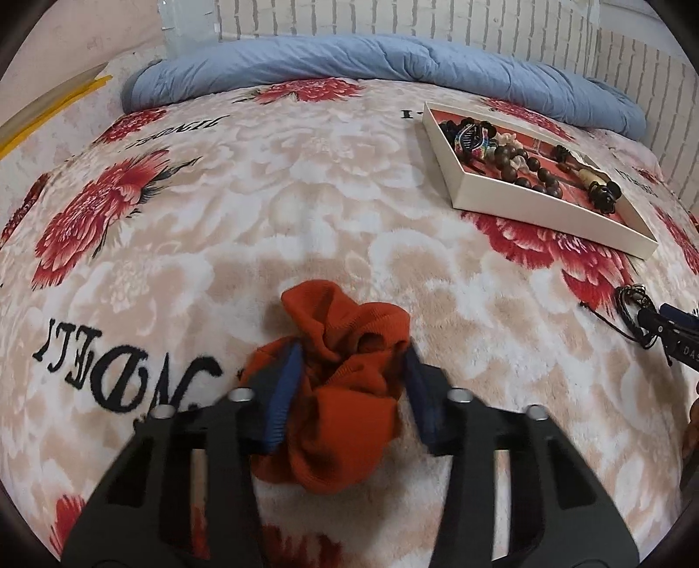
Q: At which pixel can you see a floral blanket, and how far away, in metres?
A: 262,197, 0.213 m
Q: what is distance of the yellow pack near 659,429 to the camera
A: This photo doesn't show any yellow pack.
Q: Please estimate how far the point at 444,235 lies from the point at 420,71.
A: Roughly 0.668 m.
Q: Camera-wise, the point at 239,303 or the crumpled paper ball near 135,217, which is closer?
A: I'd need a view that shows the crumpled paper ball, and this one doesn't.
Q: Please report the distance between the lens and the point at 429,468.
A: Roughly 0.095 m.
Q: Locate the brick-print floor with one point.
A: The camera can't see the brick-print floor from here.
